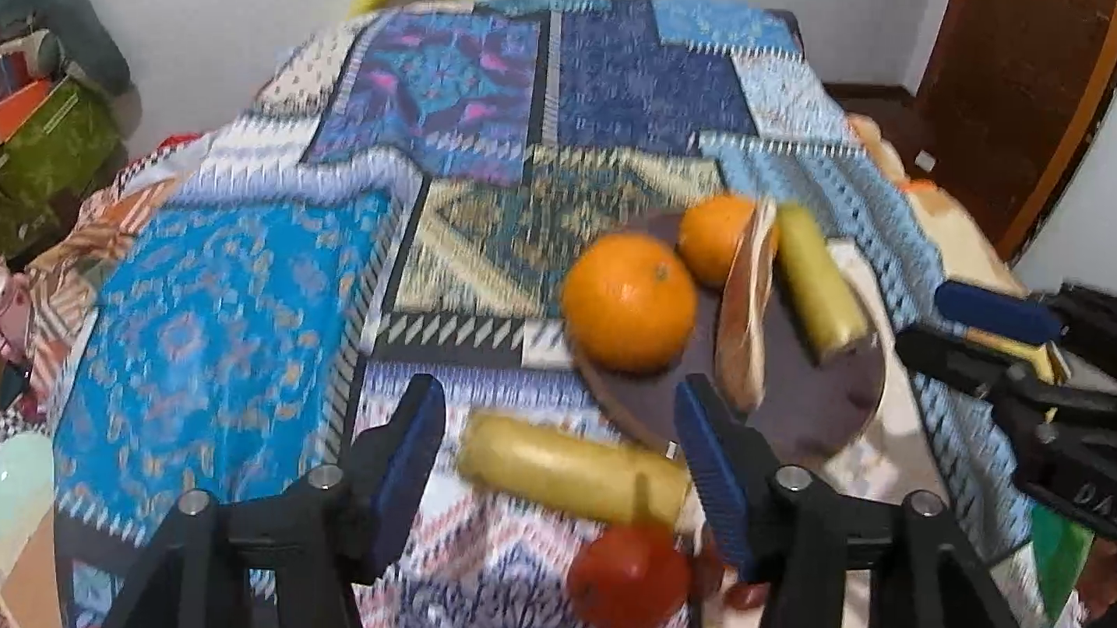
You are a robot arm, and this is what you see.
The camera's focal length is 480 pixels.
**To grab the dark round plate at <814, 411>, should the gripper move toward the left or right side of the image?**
right

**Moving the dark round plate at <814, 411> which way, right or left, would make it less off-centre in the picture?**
left

